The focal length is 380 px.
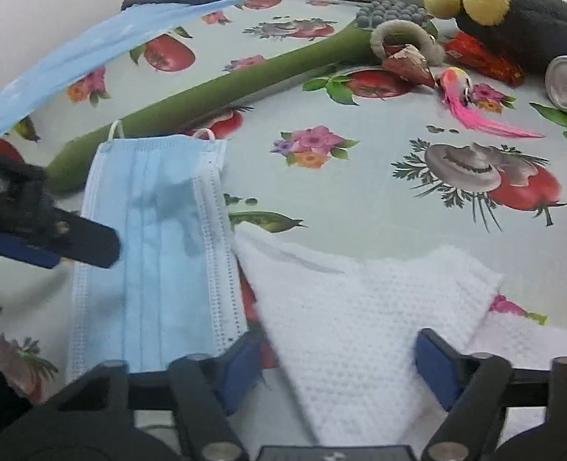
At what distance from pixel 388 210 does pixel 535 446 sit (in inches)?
7.34

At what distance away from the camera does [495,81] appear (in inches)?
13.47

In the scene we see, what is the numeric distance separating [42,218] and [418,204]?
20.0cm

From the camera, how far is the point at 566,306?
0.158 meters

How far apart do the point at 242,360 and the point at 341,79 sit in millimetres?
319

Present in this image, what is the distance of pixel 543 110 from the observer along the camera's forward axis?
12.03 inches

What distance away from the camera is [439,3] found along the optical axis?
380mm

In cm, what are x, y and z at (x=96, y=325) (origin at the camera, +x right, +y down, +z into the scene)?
(-9.9, 4.7, 18.1)

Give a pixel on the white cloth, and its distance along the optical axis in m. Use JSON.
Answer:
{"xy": [361, 311], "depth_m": 0.153}

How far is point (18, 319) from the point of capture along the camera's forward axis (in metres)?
0.199

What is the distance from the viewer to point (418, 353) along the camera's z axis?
0.123 m

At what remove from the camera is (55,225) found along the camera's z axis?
0.415 ft

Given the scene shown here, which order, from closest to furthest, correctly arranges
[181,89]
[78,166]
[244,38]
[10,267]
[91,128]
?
[10,267], [78,166], [91,128], [181,89], [244,38]

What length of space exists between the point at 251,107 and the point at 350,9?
32.0 cm

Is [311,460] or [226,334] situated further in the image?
[226,334]

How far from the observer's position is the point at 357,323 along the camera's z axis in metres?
0.149

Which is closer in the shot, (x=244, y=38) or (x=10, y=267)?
(x=10, y=267)

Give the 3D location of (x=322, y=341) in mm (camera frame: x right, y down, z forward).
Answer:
(15, 44, 151)
